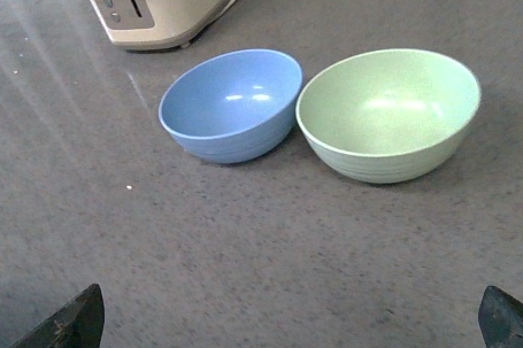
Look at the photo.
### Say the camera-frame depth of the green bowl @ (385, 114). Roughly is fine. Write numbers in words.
Thirty-nine centimetres.

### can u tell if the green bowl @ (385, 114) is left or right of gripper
Right.

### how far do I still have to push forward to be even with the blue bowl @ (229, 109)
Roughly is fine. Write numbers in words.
Thirty-six centimetres.

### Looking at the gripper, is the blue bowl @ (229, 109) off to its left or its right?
Left.

